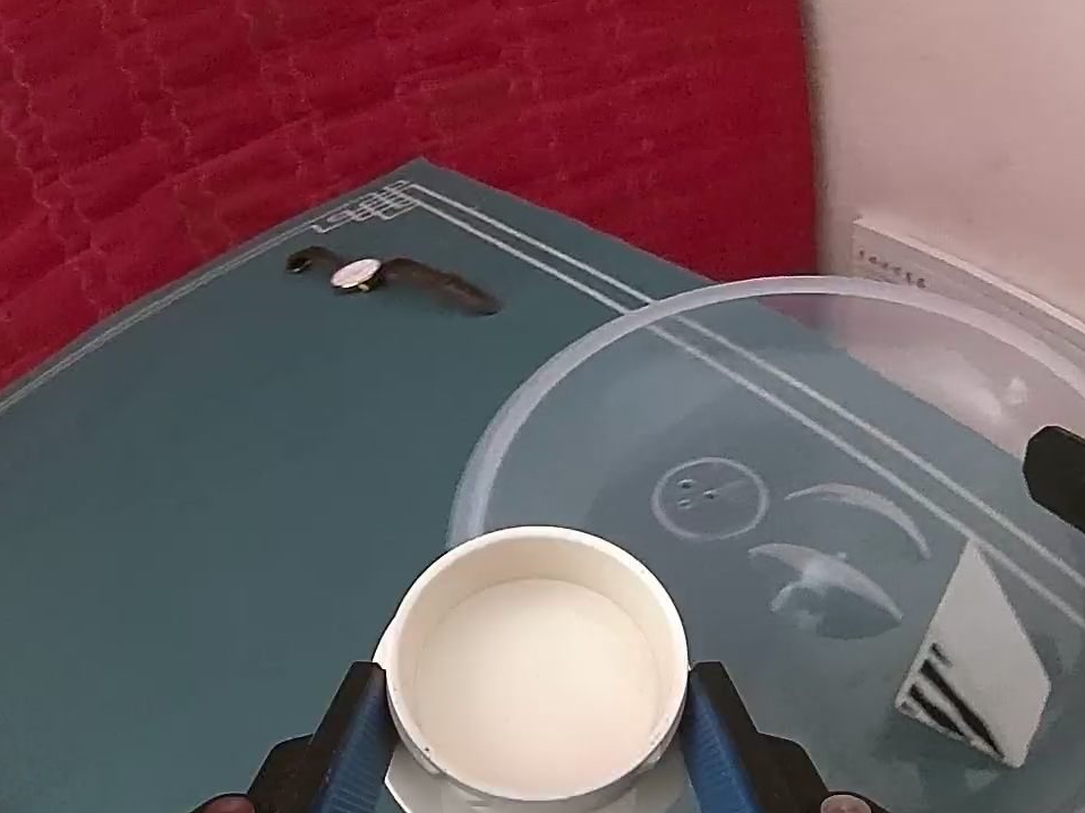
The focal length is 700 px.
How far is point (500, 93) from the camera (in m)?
0.536
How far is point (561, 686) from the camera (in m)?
0.118
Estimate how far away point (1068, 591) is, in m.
0.174
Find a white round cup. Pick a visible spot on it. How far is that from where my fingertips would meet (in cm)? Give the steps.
Where the fingertips would meet: at (543, 677), depth ≈ 13.1 cm
White round cup: at (536, 658), depth ≈ 12.1 cm
Ahead = object depth − fingertip depth = 12.1 − 13.1 = -1.0 cm
Right of the fingertips ≈ -0.1 cm
Down from the fingertips ≈ -0.6 cm
Total distance = √(ahead² + right² + down²) = √((-1.0)² + (-0.1)² + (-0.6)²) = 1.2 cm
